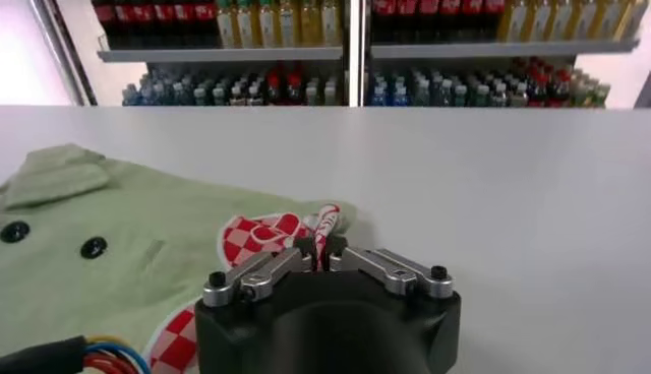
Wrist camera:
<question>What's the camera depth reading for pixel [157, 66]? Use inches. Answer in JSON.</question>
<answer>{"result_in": 56.1}</answer>
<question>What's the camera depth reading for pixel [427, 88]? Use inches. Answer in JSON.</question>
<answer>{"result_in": 46.9}</answer>
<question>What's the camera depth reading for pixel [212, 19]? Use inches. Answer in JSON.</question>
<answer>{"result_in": 44.3}</answer>
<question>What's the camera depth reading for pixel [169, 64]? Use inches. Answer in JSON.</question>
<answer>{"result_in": 55.1}</answer>
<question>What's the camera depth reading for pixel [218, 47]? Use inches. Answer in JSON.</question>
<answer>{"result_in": 45.6}</answer>
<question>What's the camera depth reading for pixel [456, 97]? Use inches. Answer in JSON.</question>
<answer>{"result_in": 47.2}</answer>
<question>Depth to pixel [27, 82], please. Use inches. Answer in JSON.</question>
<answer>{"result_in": 70.7}</answer>
